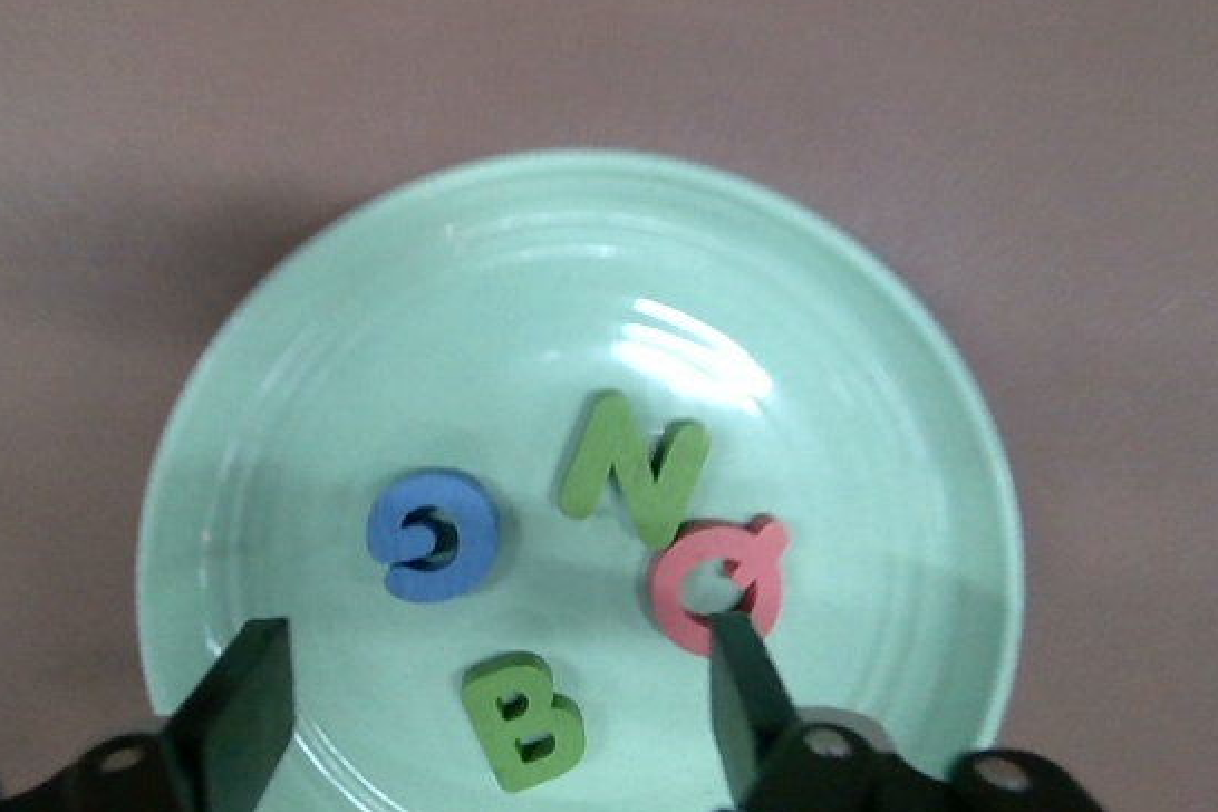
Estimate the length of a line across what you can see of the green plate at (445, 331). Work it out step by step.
Real size ~ 19.7 cm
Opposite edges: (146, 506), (1013, 506)
Size in pixels = 1013 - 146 = 867 px
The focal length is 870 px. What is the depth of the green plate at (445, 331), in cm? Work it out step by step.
Depth = focal length * real size / size in pixels = 870 * 19.7 / 867 = 19.8 cm
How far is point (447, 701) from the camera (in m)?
0.215
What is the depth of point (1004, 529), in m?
0.197
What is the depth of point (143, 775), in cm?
10.5
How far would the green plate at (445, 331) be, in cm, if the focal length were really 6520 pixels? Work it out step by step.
Depth = focal length * real size / size in pixels = 6520 * 19.7 / 867 = 148.1 cm
